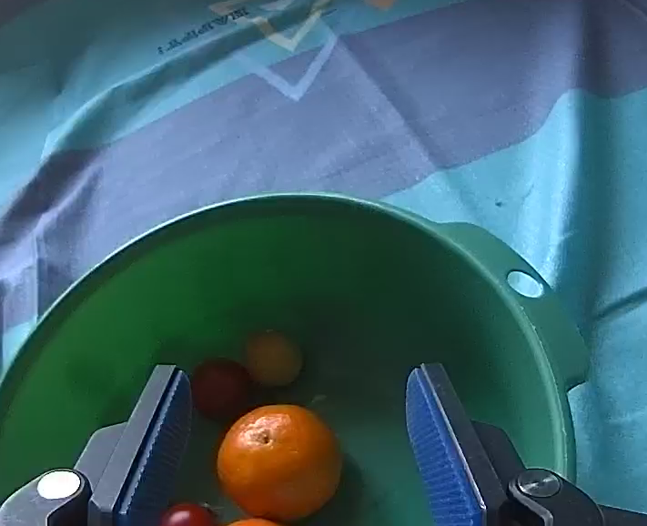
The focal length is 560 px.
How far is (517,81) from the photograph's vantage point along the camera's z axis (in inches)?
13.06

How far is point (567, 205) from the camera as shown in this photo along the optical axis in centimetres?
25.1

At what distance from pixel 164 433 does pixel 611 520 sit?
0.259 ft

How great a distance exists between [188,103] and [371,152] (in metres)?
0.159

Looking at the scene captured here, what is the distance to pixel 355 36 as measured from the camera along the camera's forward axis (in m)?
0.399

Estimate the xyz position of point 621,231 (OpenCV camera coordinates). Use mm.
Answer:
(148, -14, 251)

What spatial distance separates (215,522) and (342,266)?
113mm

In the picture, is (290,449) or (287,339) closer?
(290,449)

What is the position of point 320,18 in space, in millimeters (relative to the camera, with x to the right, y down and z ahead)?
(-1, -197, 424)

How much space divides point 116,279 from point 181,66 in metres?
0.260

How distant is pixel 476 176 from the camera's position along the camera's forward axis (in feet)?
0.965

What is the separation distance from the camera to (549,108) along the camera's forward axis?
0.301 meters

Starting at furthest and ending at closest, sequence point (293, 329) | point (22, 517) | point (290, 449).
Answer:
1. point (293, 329)
2. point (290, 449)
3. point (22, 517)

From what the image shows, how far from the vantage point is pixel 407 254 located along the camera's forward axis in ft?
0.627

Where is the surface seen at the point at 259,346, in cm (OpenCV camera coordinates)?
(-2.7, 3.5, 23.7)

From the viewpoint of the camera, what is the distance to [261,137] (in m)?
0.352

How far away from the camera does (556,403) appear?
134mm

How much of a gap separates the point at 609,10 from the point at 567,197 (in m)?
0.224

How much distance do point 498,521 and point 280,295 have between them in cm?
17.2

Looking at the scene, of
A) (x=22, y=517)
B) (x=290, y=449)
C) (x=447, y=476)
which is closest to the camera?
(x=22, y=517)

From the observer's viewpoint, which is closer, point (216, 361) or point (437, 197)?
point (216, 361)

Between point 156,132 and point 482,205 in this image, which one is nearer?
point 482,205

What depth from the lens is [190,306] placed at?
0.794 ft
